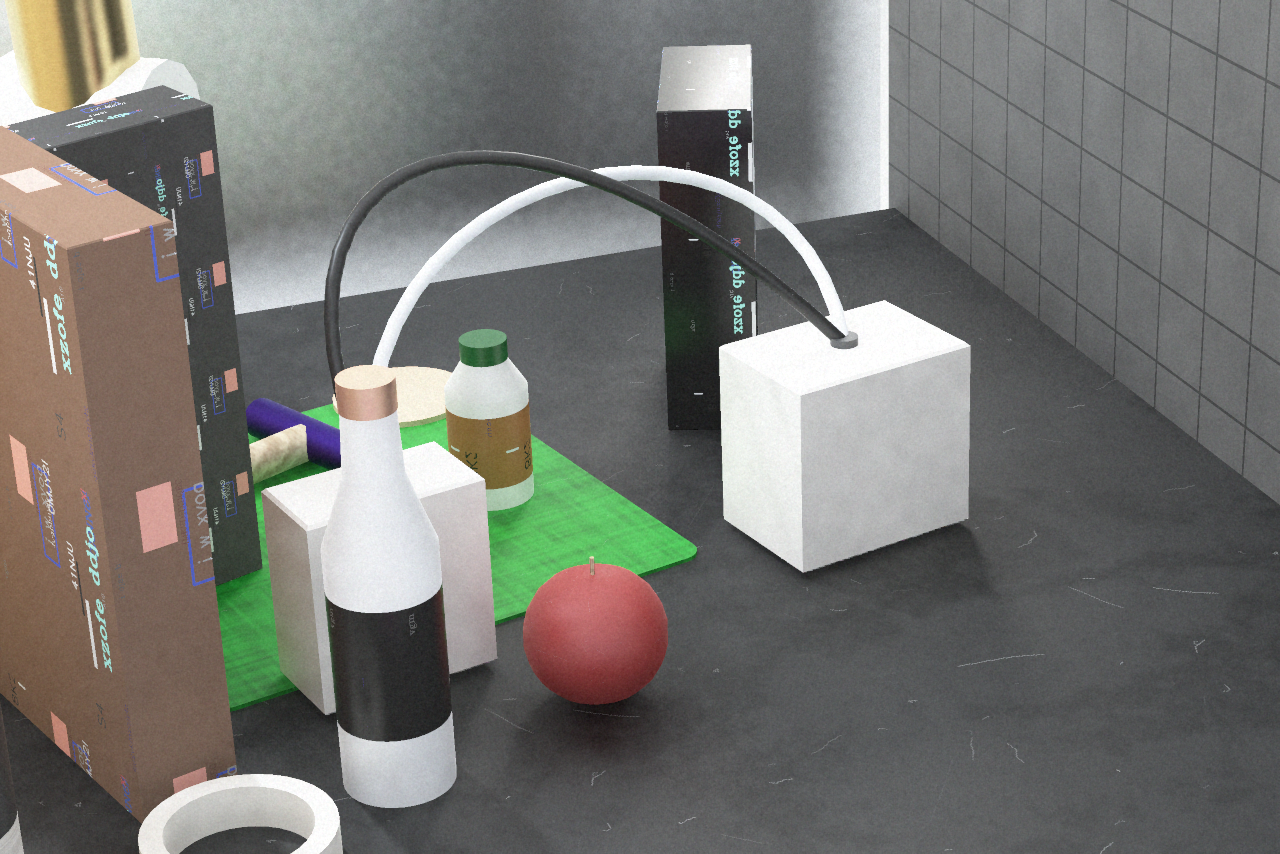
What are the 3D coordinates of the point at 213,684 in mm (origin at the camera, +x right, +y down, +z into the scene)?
(-219, 132, 1414)

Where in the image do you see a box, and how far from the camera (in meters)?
[103,489], 1.337 meters

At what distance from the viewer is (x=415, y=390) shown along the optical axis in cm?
189.3

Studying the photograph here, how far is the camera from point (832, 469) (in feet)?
5.306

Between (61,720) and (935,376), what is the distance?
0.545 meters

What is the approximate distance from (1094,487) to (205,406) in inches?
21.93

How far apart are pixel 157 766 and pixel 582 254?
2.887ft

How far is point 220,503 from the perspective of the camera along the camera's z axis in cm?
163.2

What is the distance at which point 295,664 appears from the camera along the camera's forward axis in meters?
1.525

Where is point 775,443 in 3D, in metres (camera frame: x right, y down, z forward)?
(0.080, 0.010, 1.623)

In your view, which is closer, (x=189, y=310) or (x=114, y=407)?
(x=114, y=407)

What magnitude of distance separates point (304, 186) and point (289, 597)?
664 millimetres

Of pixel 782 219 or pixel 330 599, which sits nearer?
pixel 330 599

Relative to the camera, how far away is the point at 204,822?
1403mm

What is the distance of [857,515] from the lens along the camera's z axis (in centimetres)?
164.0

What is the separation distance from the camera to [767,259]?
210.9 cm

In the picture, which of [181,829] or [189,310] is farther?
[189,310]

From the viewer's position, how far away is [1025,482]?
1.741 m
